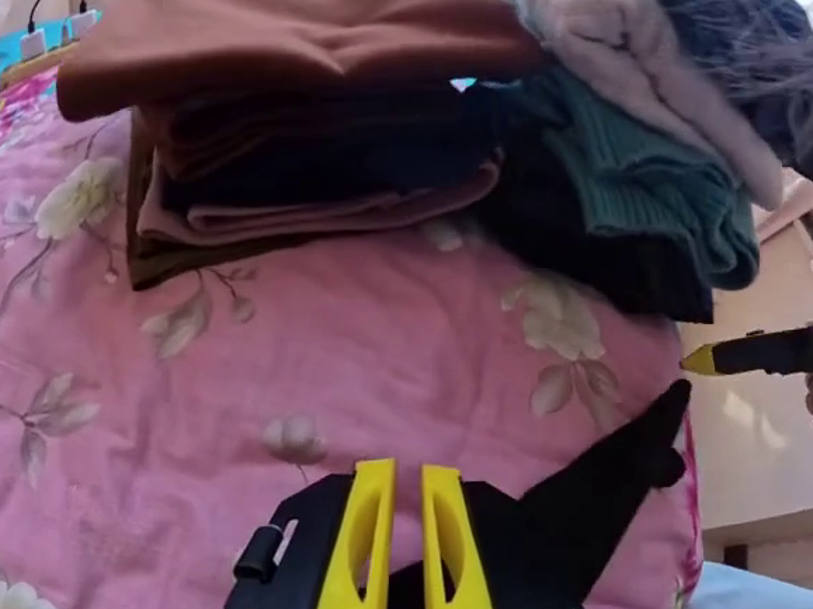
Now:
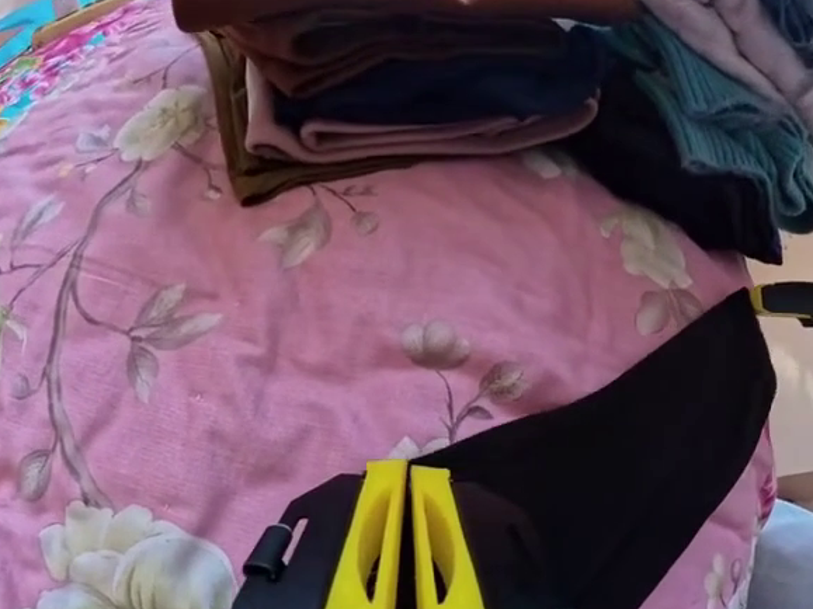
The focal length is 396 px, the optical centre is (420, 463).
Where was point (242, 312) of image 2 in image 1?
[117, 404]
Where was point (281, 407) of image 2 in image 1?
[146, 500]
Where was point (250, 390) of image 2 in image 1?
[117, 484]
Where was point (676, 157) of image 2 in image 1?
[581, 221]
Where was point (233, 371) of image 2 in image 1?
[104, 464]
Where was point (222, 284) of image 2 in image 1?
[104, 374]
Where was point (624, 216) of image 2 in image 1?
[530, 286]
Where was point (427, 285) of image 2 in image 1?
[294, 376]
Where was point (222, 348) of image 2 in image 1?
[97, 440]
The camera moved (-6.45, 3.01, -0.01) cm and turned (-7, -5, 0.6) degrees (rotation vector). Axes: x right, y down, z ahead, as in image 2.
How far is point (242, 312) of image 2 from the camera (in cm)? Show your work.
Same point in image 1: (117, 404)
Lens distortion: too large to triangulate
Depth by eye ~ 21.7 cm
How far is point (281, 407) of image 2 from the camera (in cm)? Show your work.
Same point in image 1: (146, 500)
Lens distortion: too large to triangulate
Depth by eye ~ 21.3 cm
